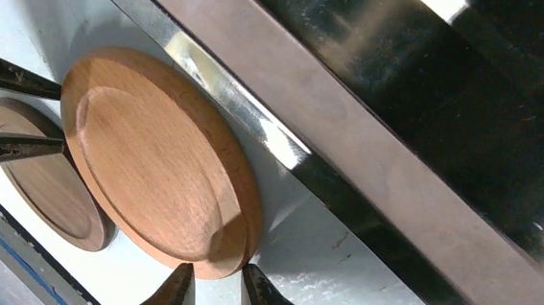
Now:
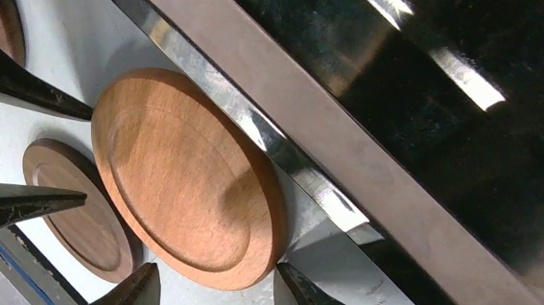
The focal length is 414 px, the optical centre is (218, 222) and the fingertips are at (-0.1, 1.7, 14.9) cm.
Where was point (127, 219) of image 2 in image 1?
[97, 196]
